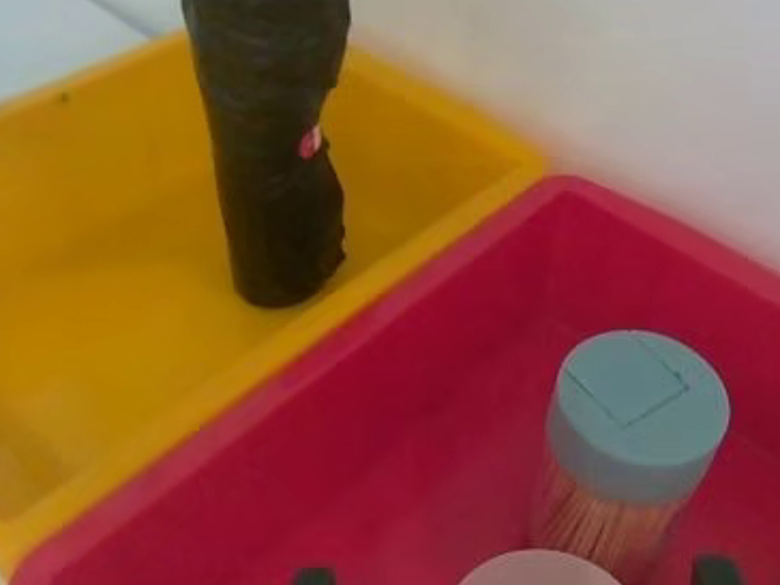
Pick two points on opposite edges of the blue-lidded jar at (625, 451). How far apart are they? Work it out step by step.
Actual size ≈ 4.6 cm
Edge pixels: (546, 416), (699, 484)
Size in the image = √((699 − 546)² + (484 − 416)²) = 167 px
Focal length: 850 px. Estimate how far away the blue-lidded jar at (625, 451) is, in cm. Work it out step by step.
Distance from the camera = focal length × actual size ÷ size in the image = 850 × 4.6 ÷ 167 = 23.4 cm
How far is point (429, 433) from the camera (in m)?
0.317
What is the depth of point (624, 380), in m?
0.235
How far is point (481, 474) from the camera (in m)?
0.310
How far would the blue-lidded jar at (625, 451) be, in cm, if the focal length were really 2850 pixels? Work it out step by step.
Distance from the camera = focal length × actual size ÷ size in the image = 2850 × 4.6 ÷ 167 = 78.5 cm
